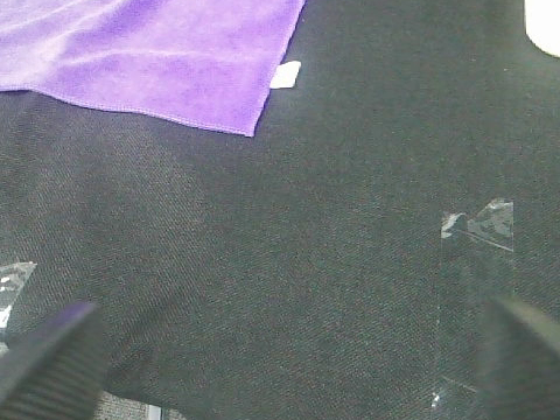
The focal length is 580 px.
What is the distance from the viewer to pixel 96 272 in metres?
0.360

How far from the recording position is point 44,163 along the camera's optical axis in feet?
1.332

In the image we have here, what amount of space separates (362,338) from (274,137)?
155 mm

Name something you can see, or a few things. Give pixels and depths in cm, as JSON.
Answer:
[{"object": "tag", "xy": [287, 74], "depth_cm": 44.1}]

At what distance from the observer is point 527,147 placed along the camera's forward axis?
15.52 inches

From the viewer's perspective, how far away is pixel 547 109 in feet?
1.348

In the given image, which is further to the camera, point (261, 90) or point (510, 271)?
point (261, 90)

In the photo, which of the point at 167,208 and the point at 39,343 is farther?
the point at 167,208

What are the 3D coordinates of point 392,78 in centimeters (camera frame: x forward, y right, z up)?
(43.3, 8.4, 9.8)

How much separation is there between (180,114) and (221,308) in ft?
0.505

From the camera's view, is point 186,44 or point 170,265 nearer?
point 170,265

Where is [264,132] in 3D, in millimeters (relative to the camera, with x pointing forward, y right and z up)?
(412, -11, 55)

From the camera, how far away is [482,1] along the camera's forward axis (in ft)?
1.550

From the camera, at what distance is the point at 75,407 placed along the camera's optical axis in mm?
107

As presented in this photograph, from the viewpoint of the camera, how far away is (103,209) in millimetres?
384

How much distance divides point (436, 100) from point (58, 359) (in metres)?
0.369

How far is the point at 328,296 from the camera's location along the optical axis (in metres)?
0.345

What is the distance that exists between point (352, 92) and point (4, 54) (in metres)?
0.277
